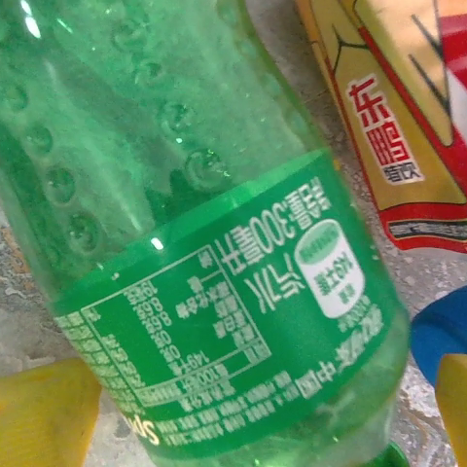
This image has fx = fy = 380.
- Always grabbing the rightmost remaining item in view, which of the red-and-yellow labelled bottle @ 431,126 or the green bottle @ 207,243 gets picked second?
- The green bottle
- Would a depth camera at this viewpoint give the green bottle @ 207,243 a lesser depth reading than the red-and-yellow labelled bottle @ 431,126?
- Yes
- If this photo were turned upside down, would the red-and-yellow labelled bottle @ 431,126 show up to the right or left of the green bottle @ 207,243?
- Left
